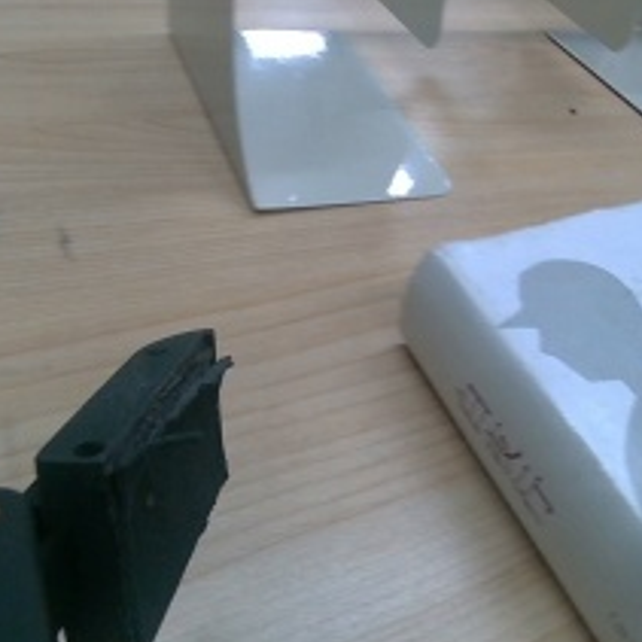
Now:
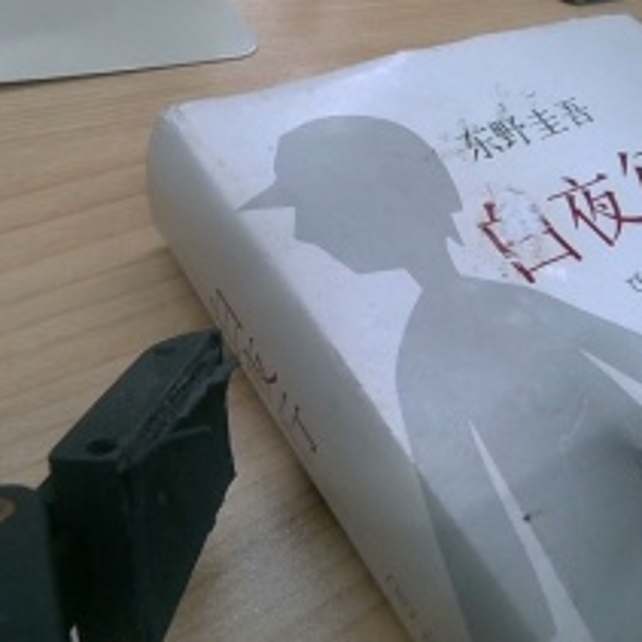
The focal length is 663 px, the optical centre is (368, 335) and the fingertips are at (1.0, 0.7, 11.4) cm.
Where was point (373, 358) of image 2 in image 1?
[608, 445]
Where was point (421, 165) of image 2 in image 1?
[622, 301]
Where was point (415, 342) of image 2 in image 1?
[635, 435]
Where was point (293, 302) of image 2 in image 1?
[543, 399]
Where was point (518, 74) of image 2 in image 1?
out of view
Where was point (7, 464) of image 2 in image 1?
[301, 501]
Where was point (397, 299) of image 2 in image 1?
[619, 402]
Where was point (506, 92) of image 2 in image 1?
out of view
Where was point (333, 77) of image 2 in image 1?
[549, 228]
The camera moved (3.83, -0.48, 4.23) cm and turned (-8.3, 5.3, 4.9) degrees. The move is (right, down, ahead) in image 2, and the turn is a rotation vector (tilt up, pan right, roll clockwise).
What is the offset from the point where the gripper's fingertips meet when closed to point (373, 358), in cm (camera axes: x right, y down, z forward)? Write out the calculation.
Match in image 1: (608, 445)
Lens distortion: small
Corrected for the turn = (608, 445) rotated by (8.3, -5.3, -4.9) degrees = (543, 329)
Shift in x = 543 - 373 = 170 px
Pixels from centre = 543 - 368 = 175 px
Depth = (focal length × move right - pixels from centre × move ahead) / shift = (663 × 3.83 - 175 × 4.23) / 170 = (2539.29 - 740.25) / 170 = 1799.04 / 170 = 10.6 cm
Right of the camera = (x - centre x) × depth / focal length = (373 - 368) × 10.6 / 663 = 0.1 cm
Down from the camera = (y - centre y) × depth / focal length = (358 - 335) × 10.6 / 663 = 0.4 cm
From the fingertips = (right, down, depth) - fingertips = (0.1, 0.4, 10.6) - (1.0, 0.7, 11.4) = (-0.9, -0.3, -0.8) cm
Between the fingers? yes
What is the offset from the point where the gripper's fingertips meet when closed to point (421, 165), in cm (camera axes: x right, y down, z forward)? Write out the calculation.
Match in image 1: (622, 301)
Lens distortion: small
Corrected for the turn = (622, 301) rotated by (8.3, -5.3, -4.9) degrees = (550, 187)
Shift in x = 550 - 421 = 129 px
Pixels from centre = 550 - 368 = 182 px
Depth = (focal length × move right - pixels from centre × move ahead) / shift = (663 × 3.83 - 182 × 4.23) / 129 = (2539.29 - 769.86) / 129 = 1769.43 / 129 = 13.7 cm
Right of the camera = (x - centre x) × depth / focal length = (421 - 368) × 13.7 / 663 = 1.1 cm
Down from the camera = (y - centre y) × depth / focal length = (165 - 335) × 13.7 / 663 = -3.5 cm
From the fingertips = (right, down, depth) - fingertips = (1.1, -3.5, 13.7) - (1.0, 0.7, 11.4) = (0.1, -4.2, 2.3) cm
Between the fingers? no
